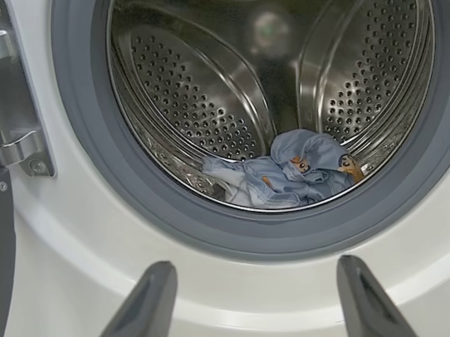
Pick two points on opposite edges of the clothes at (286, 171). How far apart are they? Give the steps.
True size ≈ 15.2 cm
Edges: (225, 191), (348, 152)
Apparent size = √((348 − 225)² + (191 − 152)²) = 129 px
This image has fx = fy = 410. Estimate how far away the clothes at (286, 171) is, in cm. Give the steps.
Depth = focal length × true size / apparent size = 410 × 15.2 / 129 = 48.3 cm
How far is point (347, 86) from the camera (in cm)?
59.9
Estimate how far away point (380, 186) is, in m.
0.371
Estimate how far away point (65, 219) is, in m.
0.361
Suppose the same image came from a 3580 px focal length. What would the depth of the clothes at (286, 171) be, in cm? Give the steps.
Depth = focal length × true size / apparent size = 3580 × 15.2 / 129 = 421.8 cm
